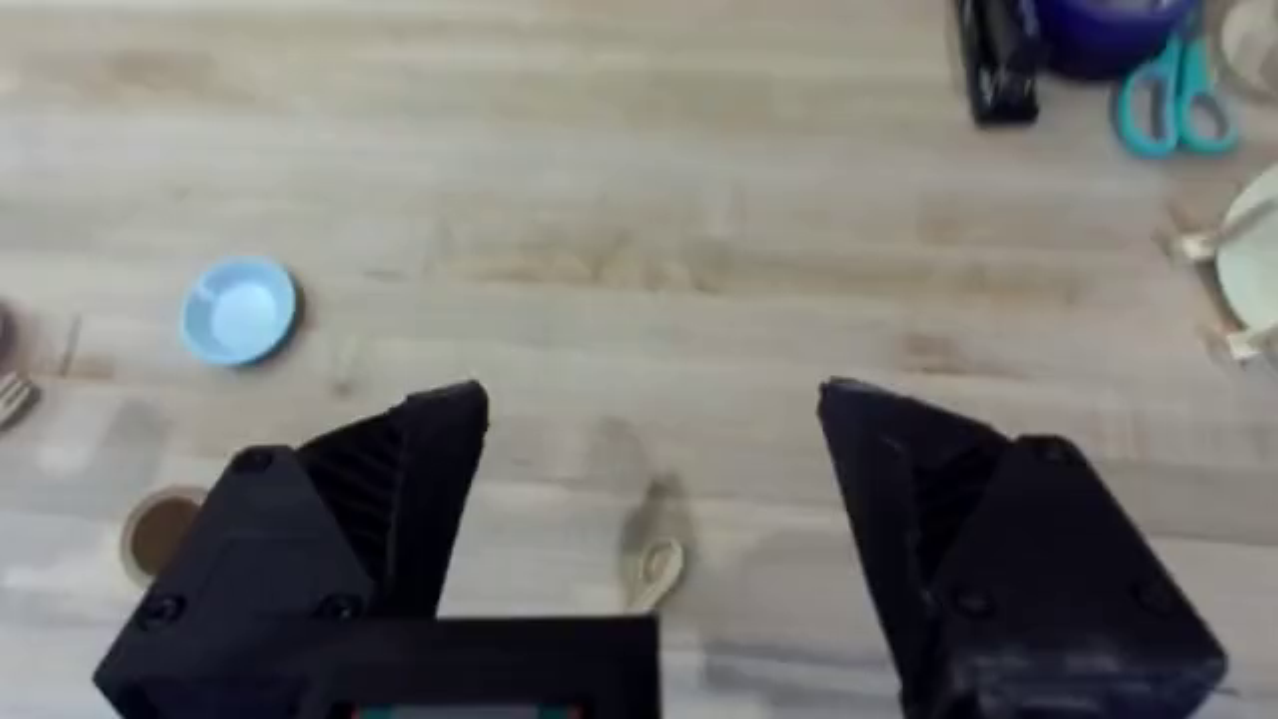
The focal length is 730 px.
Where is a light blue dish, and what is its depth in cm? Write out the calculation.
Pixel: (242, 298)
Opposite edges: (182, 311), (296, 311)
Size in the image = 296 − 182 = 114 px
Actual size ≈ 8.1 cm
Depth = focal length × actual size / size in the image = 730 × 8.1 / 114 = 51.9 cm
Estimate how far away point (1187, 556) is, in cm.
42.6
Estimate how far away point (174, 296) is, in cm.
51.3
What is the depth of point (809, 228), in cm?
50.0
